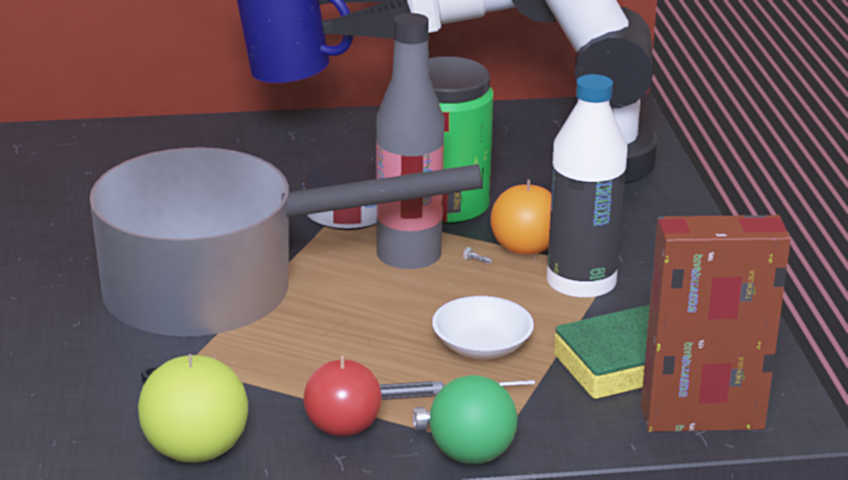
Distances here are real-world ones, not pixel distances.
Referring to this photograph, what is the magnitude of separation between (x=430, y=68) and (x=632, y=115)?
22.5cm

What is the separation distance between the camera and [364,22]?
163.7 centimetres

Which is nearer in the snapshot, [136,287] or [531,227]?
[136,287]

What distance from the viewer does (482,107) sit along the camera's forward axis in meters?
1.573

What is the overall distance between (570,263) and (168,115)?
0.539 meters

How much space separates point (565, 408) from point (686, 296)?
0.152 m

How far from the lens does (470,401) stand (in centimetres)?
126.3

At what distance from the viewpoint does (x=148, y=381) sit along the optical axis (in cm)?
128.0

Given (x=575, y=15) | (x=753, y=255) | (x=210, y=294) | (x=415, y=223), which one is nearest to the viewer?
(x=753, y=255)

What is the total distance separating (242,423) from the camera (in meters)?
1.282

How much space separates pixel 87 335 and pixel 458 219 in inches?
14.72

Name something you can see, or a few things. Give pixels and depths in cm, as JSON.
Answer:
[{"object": "pot", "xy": [214, 205], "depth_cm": 157.0}]

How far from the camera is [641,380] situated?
138.4 cm

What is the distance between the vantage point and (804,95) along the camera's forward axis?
3930 mm

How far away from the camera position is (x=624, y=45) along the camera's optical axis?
5.346 feet

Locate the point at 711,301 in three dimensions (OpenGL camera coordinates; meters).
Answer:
(0.216, -0.046, -1.281)

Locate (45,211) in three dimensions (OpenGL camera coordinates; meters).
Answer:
(-0.363, 0.027, -1.636)

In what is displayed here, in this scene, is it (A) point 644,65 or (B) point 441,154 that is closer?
(B) point 441,154
